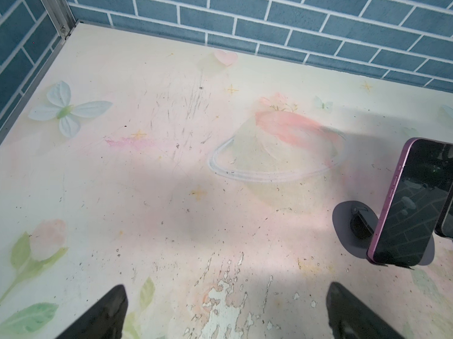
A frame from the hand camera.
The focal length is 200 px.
<question>Should someone behind the camera, looking the same way, grab the phone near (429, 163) with their right or left hand if they want to reach across their body?</question>
<answer>Left.</answer>
<question>Turn the photo upside down with a half-turn. Is the phone then to the right or left of the white butterfly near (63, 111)?</question>
<answer>Left.</answer>
<question>If you stood beside the camera facing the same way as the lens, which side is the white butterfly on, right or left?</question>
<answer>Left.</answer>
